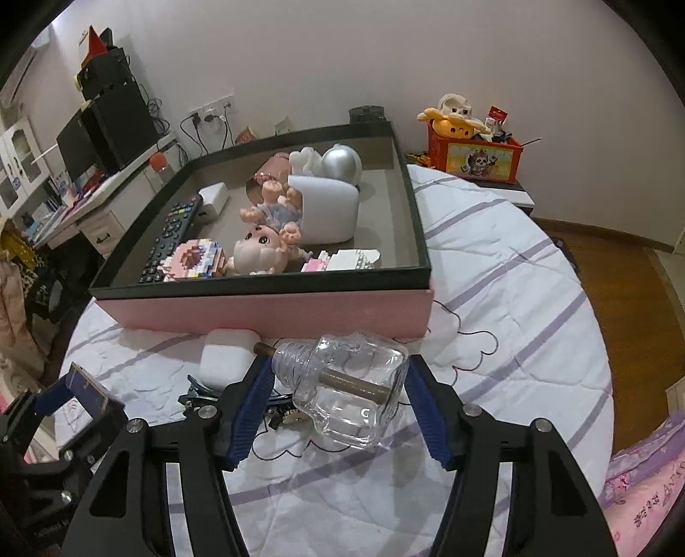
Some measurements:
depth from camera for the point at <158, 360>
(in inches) about 6.8 in
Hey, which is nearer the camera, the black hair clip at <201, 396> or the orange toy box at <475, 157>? the black hair clip
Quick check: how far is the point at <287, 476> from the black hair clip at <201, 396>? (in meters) about 0.072 m
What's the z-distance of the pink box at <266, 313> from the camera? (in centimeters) about 14.7 cm
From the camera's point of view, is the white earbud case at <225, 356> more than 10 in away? no
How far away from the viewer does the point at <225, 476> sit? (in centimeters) about 11.7 cm
